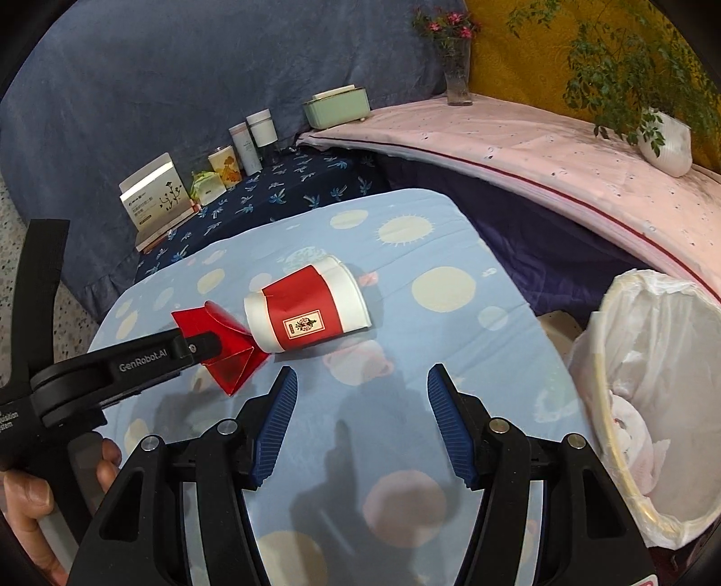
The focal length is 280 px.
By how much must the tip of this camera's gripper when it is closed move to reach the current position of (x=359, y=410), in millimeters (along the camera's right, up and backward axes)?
(-3, -34, -45)

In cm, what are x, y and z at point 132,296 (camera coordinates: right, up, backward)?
(-44.3, 1.4, -40.5)

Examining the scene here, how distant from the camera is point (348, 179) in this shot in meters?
0.689

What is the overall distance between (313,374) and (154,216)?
0.867 metres

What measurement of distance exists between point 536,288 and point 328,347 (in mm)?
560

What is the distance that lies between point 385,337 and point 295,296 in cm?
7.4

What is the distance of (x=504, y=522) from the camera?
4.1 centimetres

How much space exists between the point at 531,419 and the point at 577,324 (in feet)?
1.404

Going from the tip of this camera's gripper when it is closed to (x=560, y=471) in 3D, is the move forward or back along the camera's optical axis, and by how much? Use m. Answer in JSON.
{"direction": "back", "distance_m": 0.075}

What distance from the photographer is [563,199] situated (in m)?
0.259

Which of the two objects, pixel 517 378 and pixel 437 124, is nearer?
pixel 517 378

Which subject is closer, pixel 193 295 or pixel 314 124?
pixel 193 295

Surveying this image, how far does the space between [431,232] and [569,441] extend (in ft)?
0.850

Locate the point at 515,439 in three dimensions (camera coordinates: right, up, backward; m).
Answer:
(0.045, -0.040, -0.067)

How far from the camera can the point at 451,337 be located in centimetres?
19.6

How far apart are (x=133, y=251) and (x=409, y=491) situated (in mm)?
1016

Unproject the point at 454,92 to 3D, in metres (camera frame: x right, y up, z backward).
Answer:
(0.338, 0.773, -0.766)

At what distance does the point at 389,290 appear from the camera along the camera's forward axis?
244 mm

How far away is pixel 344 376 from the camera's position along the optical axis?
19.6 centimetres

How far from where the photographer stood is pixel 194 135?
26.20 inches

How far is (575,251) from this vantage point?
397 mm

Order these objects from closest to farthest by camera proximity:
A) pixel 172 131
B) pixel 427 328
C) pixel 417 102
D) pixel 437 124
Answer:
pixel 427 328 → pixel 437 124 → pixel 172 131 → pixel 417 102

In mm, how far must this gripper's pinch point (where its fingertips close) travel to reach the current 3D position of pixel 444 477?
77

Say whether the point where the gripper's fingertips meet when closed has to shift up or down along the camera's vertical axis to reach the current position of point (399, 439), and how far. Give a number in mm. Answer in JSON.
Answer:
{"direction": "down", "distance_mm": 46}

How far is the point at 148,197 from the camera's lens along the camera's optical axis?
2.122ft

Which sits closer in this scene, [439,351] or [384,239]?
[439,351]

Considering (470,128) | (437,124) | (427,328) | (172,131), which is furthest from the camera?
(172,131)
